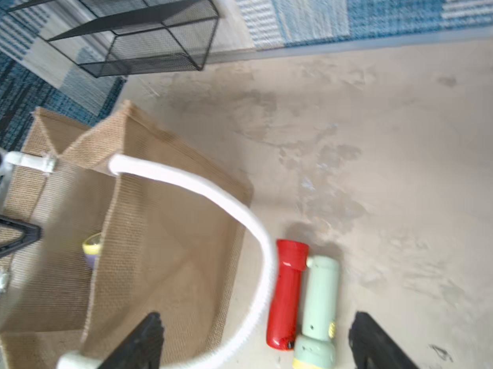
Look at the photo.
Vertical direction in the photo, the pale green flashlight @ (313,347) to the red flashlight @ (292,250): up.
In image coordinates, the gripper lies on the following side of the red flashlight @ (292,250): left.
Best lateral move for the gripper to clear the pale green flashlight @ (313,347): left.
